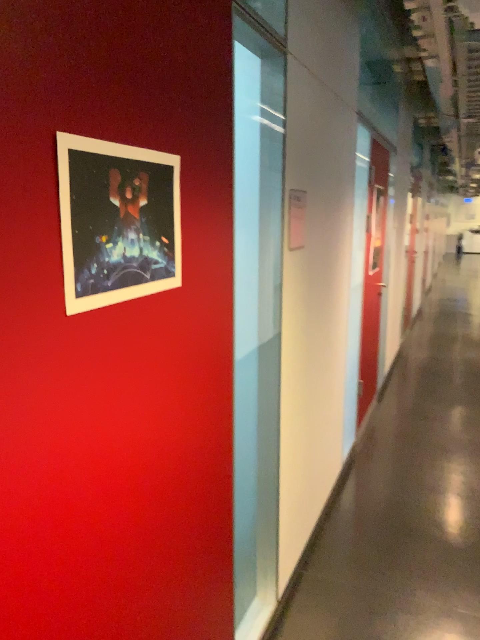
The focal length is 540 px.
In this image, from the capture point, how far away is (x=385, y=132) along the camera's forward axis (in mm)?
4719

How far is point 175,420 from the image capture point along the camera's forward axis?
4.05 feet

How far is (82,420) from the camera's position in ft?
3.01

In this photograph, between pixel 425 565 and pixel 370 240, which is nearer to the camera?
pixel 425 565

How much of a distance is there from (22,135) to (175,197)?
0.42 meters

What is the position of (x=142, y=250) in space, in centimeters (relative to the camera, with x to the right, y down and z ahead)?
(-19, -12, 105)

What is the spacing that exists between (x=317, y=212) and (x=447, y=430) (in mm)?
2422

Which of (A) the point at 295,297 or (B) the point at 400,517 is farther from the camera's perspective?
(B) the point at 400,517

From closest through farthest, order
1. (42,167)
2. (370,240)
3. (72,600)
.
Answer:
(42,167)
(72,600)
(370,240)

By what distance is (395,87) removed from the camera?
16.0 ft

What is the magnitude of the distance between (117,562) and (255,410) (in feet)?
3.34

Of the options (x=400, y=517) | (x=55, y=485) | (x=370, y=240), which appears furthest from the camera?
(x=370, y=240)

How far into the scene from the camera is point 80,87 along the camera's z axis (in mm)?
850

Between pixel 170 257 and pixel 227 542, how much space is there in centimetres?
94

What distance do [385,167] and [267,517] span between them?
2537 millimetres

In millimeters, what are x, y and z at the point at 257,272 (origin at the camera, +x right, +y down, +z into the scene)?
(67, -146, 1940)

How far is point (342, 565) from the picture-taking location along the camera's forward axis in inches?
98.8

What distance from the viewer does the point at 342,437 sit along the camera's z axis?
3109 mm

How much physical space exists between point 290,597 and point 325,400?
0.97 metres

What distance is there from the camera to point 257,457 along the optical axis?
207cm

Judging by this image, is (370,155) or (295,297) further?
(370,155)

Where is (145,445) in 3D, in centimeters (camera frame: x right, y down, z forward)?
(-20, 27, 112)

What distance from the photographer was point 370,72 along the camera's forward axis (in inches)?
177
